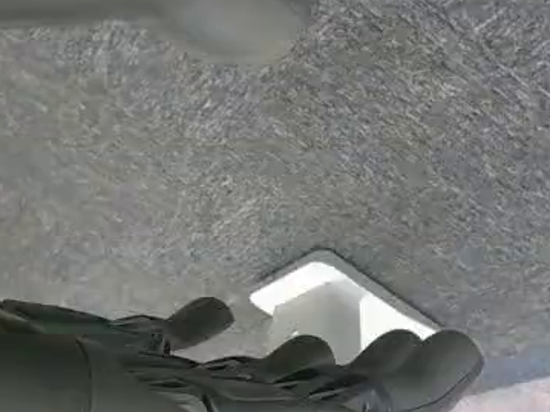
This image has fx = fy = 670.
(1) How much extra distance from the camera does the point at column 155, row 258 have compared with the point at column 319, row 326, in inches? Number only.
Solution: 7.1
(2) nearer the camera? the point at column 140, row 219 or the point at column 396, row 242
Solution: point at column 396, row 242
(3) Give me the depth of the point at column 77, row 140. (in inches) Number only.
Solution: 42.3
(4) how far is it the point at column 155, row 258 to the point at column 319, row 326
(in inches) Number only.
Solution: 14.3
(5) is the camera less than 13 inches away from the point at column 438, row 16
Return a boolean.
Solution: false
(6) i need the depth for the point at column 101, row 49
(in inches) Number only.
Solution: 35.5
